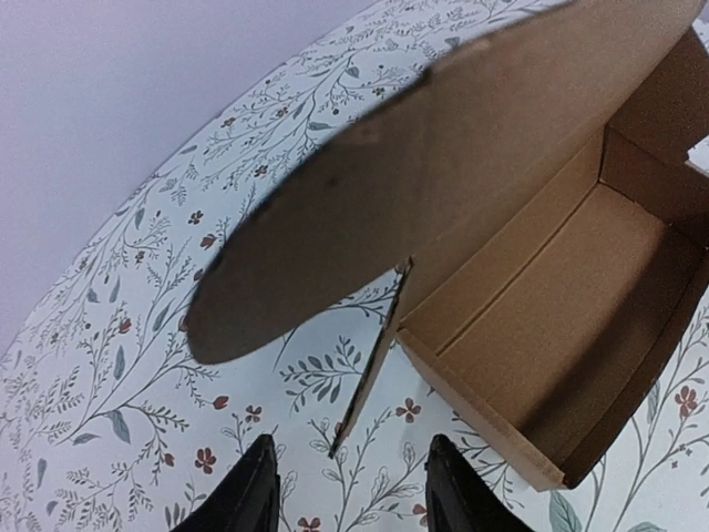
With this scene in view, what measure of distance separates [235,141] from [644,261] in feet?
1.25

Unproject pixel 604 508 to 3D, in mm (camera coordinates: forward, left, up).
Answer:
(125, -120, -118)

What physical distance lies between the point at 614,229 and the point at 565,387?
0.10 m

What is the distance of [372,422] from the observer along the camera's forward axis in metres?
0.19

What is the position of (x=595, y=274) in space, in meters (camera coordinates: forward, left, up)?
(0.184, -0.139, -0.008)

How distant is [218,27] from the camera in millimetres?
371

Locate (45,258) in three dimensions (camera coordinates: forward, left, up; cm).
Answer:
(34.9, 36.4, 0.1)

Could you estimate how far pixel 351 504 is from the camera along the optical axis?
0.17 metres

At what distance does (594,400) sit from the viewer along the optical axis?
0.15m

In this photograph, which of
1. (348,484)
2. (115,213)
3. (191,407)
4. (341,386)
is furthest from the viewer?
(115,213)

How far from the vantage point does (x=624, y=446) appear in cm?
13.7

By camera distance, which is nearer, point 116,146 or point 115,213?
point 116,146

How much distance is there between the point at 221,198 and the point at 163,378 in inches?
6.57

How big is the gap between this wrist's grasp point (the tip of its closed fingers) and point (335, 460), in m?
0.10

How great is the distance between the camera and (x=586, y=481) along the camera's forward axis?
13.5 cm

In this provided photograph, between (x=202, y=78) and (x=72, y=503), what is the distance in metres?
0.46

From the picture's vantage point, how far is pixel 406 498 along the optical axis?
160mm

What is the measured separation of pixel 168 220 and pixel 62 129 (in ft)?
0.55

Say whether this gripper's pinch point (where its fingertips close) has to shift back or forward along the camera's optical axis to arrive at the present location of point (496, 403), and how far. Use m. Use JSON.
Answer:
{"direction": "forward", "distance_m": 0.076}

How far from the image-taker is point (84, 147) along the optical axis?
1.094ft

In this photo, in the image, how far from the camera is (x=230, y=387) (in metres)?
0.22

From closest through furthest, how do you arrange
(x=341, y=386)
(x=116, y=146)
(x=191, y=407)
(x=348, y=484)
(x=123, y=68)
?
1. (x=348, y=484)
2. (x=341, y=386)
3. (x=191, y=407)
4. (x=123, y=68)
5. (x=116, y=146)

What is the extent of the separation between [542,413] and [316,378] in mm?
125

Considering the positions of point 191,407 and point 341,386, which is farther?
point 191,407

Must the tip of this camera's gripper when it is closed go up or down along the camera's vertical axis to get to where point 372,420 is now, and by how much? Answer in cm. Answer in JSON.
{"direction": "down", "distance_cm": 3.2}

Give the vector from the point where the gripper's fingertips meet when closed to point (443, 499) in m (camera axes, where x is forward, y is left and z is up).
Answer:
(-0.022, -0.020, -0.001)
